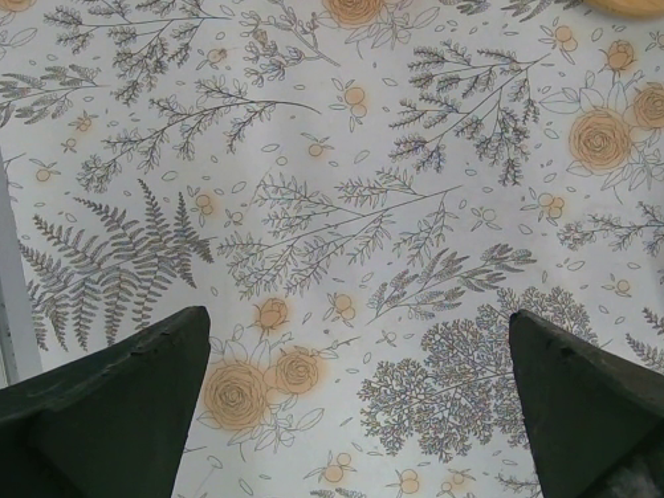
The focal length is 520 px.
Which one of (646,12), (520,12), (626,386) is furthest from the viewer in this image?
(520,12)

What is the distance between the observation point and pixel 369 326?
1.056ft

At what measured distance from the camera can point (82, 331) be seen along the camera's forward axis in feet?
1.104

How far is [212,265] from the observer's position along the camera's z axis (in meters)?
0.332

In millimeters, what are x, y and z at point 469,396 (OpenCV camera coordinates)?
(86, 92, 315)

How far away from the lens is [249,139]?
33.3 cm

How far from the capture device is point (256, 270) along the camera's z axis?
329 mm

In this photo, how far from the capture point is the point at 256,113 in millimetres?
334

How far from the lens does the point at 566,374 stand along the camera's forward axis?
0.104 metres

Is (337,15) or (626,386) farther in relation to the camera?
(337,15)

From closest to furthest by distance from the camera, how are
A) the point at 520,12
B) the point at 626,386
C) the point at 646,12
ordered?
the point at 626,386, the point at 646,12, the point at 520,12

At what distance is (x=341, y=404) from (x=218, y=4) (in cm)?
26.8

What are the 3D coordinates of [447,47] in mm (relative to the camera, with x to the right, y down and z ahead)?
(74, -129, 326)

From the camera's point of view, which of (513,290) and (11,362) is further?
(11,362)

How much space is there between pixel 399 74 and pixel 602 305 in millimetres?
193

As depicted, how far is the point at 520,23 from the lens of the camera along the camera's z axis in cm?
32.3

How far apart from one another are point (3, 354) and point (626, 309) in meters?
0.398

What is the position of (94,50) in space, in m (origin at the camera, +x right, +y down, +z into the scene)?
(-0.154, -0.129, 0.344)

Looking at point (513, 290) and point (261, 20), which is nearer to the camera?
point (513, 290)

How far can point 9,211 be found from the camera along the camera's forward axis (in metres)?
0.344

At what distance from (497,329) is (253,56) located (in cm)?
23.2

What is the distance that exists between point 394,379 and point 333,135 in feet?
0.518

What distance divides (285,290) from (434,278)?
9.3 cm
